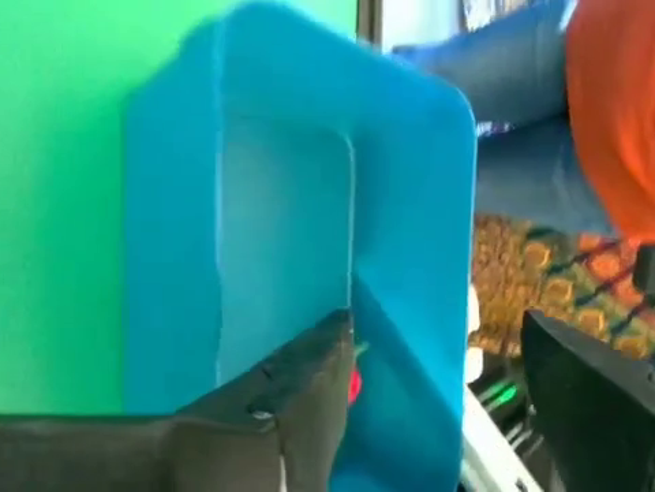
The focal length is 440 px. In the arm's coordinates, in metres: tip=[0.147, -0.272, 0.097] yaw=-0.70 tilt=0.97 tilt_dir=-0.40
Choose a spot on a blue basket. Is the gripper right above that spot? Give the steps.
Blue basket: at (300, 144)
Going straight down, the gripper lands at: (200, 286)
Gap right in the image ≈ 0.052 m
Gap up in the image ≈ 0.058 m
Image right, in the arm's axes = (cos(yaw), sin(yaw)) = (cos(-0.70), sin(-0.70)) = (0.765, -0.644)
Image up, in the arm's axes = (-sin(yaw), cos(yaw)) = (0.644, 0.765)
Move = gap right * image right + gap up * image up = 0.052 * (0.765, -0.644) + 0.058 * (0.644, 0.765) = (0.077, 0.011) m
Goal = tip + move = (0.147, -0.272) + (0.077, 0.011) = (0.224, -0.261) m
Length of the move = sqrt(0.077^2 + 0.011^2) = 0.078 m
Lined up (within 0.02 m)? 0.078 >= 0.02, so no
